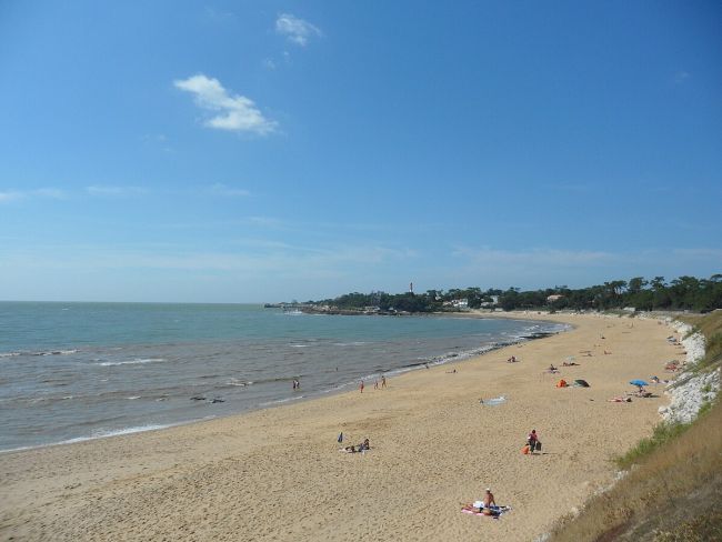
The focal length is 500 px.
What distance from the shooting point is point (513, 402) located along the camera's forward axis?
26.0m

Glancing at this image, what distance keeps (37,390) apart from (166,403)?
1027cm

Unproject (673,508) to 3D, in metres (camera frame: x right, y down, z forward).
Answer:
(3.95, 2.99, 6.33)

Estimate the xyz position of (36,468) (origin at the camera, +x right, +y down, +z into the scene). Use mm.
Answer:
(-11147, 6765, 17203)

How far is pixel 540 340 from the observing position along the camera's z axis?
68062 mm

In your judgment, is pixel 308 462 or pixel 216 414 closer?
pixel 308 462

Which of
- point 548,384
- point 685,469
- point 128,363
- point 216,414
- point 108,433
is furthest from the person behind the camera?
point 128,363

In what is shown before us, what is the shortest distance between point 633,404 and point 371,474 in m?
14.4

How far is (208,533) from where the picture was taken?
11.9 metres

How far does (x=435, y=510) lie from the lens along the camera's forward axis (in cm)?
1273

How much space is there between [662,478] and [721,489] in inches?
72.8

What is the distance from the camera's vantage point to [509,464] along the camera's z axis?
16000mm

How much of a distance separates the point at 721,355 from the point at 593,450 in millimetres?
10780

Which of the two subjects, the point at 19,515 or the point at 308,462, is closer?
the point at 19,515

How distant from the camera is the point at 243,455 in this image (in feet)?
58.9

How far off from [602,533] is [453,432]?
1377 centimetres

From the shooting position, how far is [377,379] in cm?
3778

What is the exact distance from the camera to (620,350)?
163ft

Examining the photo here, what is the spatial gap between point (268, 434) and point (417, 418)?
6997mm

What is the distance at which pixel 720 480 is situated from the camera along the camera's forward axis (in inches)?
254

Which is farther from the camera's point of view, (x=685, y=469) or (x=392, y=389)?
(x=392, y=389)

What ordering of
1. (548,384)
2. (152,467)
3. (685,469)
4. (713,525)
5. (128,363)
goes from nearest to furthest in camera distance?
(713,525) < (685,469) < (152,467) < (548,384) < (128,363)

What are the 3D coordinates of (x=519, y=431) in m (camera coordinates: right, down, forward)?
(6.34, 6.43, 20.08)
